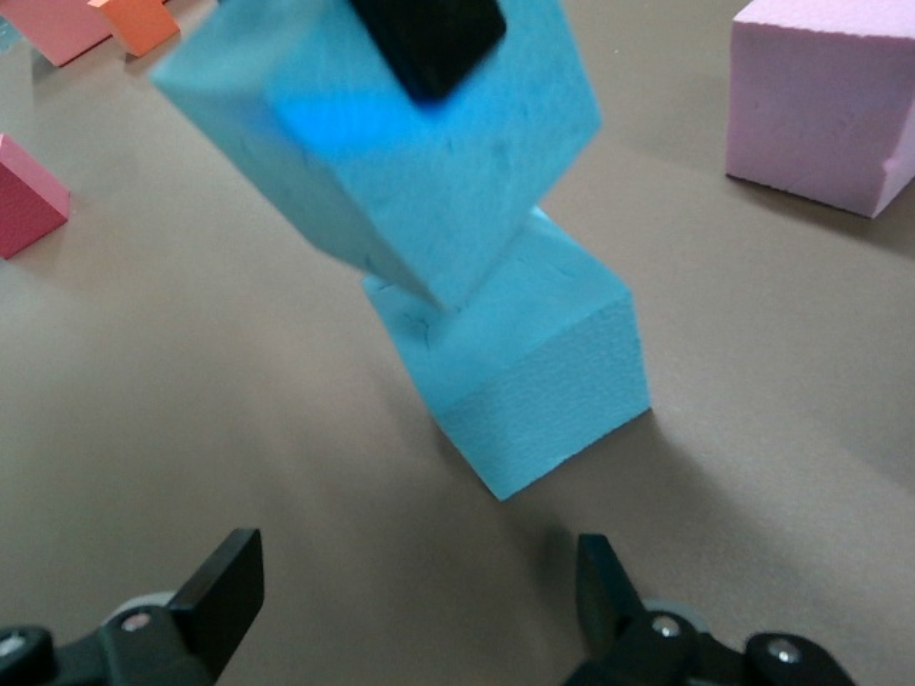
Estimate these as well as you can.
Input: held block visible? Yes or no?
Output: Yes
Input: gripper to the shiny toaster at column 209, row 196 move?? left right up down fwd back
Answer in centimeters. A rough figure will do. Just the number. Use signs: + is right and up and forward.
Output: No shiny toaster in this image
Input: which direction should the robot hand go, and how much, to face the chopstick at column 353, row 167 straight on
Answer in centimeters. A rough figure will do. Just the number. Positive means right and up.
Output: Not visible
